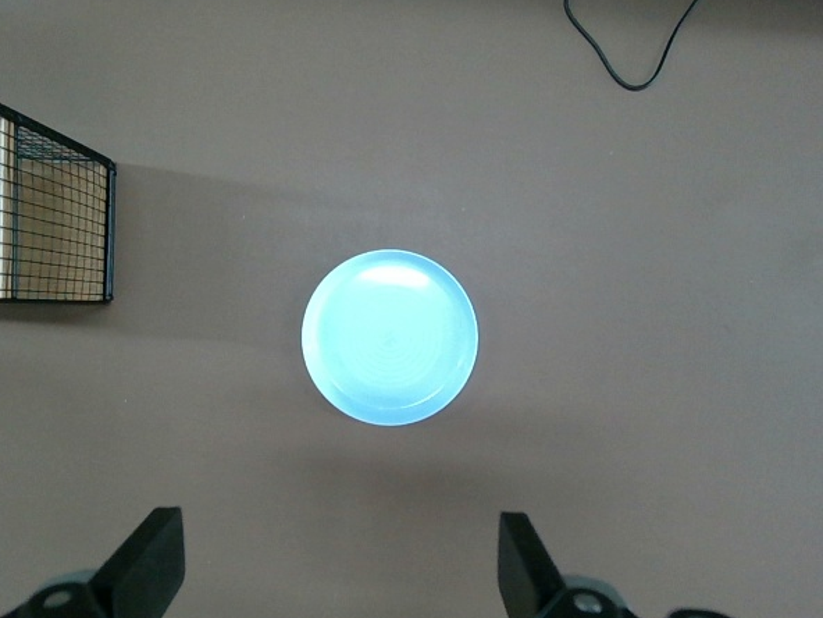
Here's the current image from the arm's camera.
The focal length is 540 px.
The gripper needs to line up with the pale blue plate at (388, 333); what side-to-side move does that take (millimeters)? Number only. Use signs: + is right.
+22

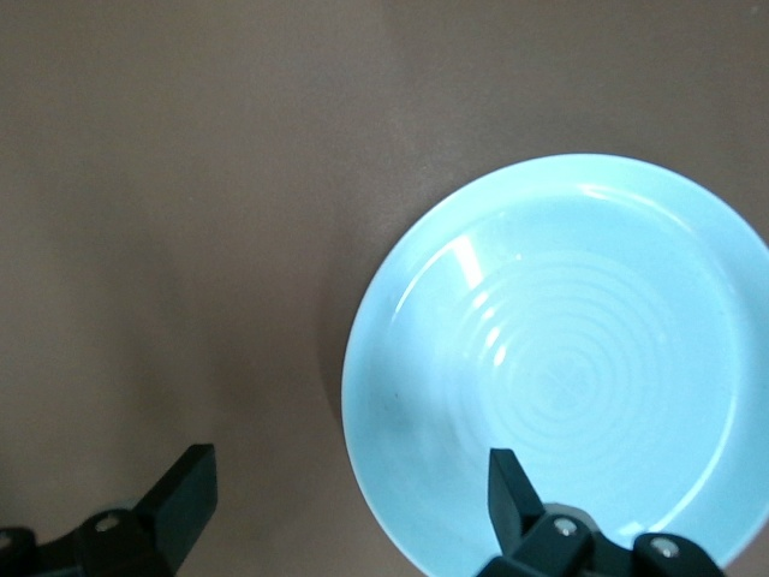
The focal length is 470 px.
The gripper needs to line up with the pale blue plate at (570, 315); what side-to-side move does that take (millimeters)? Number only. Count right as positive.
+88

